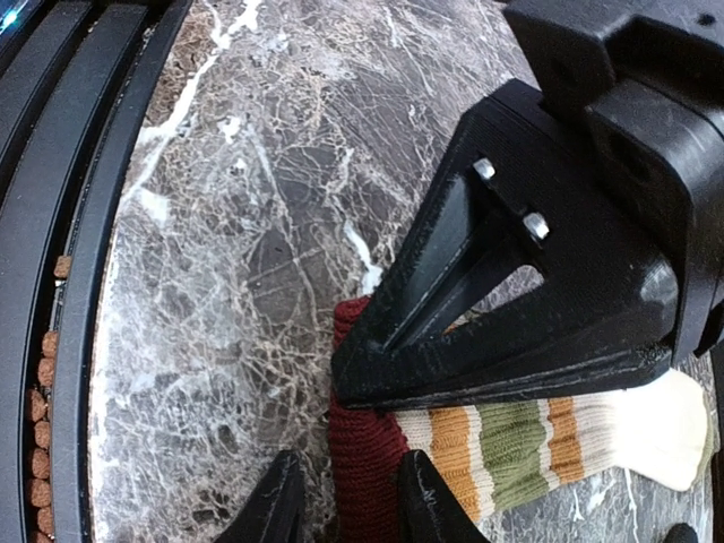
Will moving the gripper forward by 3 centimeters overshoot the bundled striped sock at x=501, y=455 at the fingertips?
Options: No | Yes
Yes
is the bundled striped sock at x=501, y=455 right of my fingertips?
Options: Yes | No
Yes
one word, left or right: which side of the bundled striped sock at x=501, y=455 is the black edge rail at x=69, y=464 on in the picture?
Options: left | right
left
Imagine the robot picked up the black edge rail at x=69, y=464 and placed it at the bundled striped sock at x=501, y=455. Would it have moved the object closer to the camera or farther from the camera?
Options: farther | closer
farther
